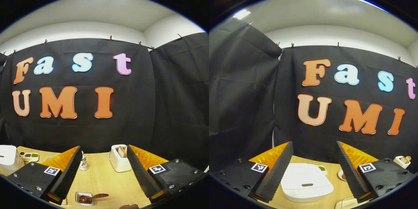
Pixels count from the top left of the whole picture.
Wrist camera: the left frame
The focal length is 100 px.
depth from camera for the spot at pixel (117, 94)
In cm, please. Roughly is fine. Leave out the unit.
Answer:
84
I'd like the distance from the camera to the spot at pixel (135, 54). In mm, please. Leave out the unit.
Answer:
890
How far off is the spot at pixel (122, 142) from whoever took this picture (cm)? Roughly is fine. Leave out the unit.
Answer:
87
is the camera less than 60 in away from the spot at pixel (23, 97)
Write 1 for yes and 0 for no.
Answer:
1
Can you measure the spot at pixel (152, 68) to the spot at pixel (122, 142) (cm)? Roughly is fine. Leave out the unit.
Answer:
103
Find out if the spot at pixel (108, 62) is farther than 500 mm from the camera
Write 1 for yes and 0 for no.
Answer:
1
